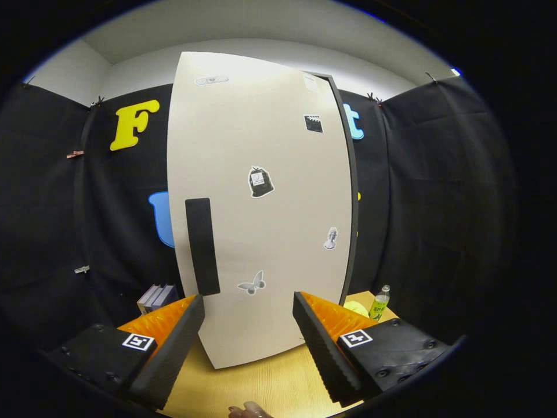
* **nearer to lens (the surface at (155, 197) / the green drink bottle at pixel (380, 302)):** the green drink bottle at pixel (380, 302)
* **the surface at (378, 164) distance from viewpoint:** 101.4 centimetres
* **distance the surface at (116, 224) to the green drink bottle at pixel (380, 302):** 114.7 centimetres
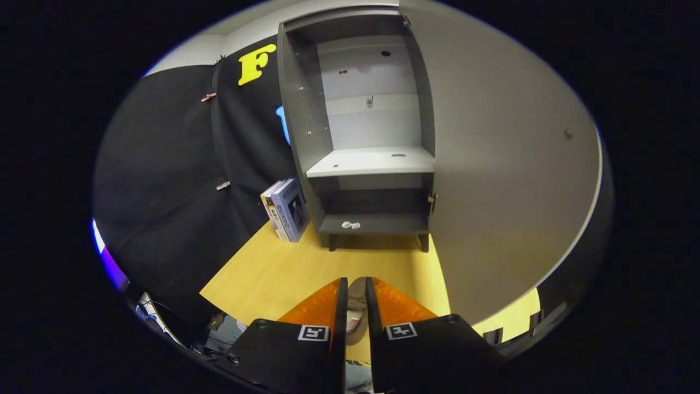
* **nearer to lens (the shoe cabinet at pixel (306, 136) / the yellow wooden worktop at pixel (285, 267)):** the shoe cabinet
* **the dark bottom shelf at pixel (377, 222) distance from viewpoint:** 54.0 centimetres
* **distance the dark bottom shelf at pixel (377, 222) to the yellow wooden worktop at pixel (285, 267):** 36.4 centimetres
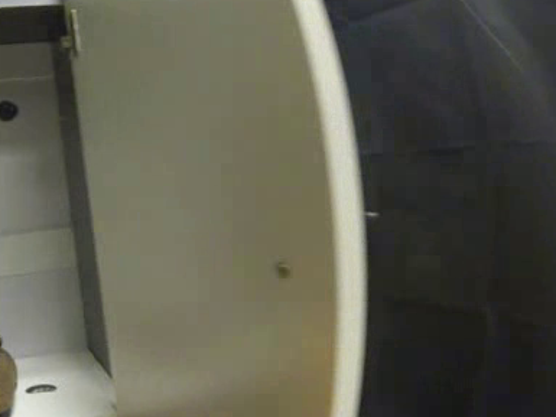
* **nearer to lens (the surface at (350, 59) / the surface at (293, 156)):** the surface at (293, 156)
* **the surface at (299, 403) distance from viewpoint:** 21.5 centimetres
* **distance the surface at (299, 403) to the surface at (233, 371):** 6.5 centimetres
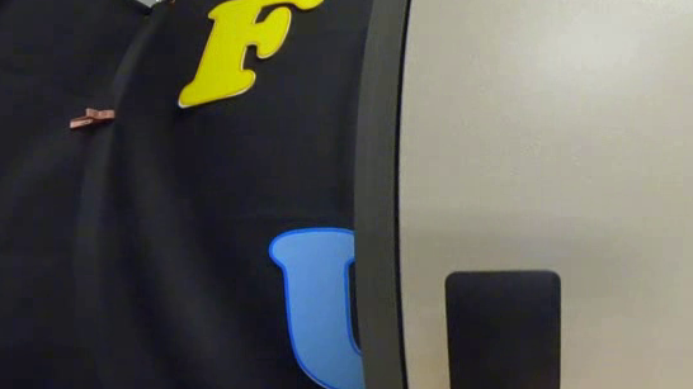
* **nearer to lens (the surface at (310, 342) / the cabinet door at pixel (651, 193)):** the cabinet door at pixel (651, 193)
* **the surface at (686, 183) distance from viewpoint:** 11.6 centimetres
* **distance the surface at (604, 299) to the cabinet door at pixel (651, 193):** 4.9 centimetres
